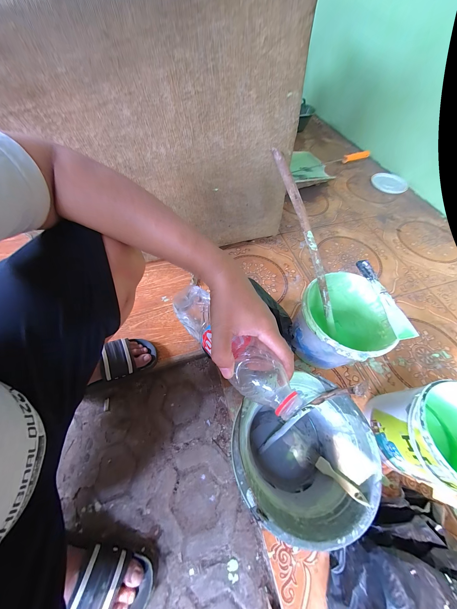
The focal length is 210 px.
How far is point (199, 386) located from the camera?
1.891ft

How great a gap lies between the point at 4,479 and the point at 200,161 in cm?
61.1

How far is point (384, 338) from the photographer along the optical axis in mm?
473

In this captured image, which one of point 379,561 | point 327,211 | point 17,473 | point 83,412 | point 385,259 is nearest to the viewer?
point 17,473

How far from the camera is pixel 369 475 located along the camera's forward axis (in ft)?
1.128

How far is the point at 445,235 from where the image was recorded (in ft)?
2.902

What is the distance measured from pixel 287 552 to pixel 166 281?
2.412 ft

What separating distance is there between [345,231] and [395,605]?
38.54 inches

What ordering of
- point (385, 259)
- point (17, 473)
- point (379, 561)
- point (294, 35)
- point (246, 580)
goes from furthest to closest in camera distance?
point (385, 259), point (246, 580), point (294, 35), point (379, 561), point (17, 473)

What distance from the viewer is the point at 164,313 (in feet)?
2.167

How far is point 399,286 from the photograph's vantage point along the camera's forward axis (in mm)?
737

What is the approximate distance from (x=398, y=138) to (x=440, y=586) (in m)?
2.129

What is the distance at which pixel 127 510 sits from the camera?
447 mm

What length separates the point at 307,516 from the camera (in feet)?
1.131

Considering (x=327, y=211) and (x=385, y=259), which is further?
(x=327, y=211)

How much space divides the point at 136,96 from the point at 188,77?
0.319 ft

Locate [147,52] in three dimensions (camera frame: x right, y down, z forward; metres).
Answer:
(-0.125, -0.388, 0.317)

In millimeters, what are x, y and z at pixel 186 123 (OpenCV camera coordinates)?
(-85, -367, 417)

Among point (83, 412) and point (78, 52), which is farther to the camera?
point (83, 412)

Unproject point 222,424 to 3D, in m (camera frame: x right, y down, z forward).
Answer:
(-0.015, 0.311, 0.533)

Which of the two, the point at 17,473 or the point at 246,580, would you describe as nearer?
the point at 17,473

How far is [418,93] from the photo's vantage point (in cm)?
125.7

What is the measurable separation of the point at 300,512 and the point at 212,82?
0.777 meters
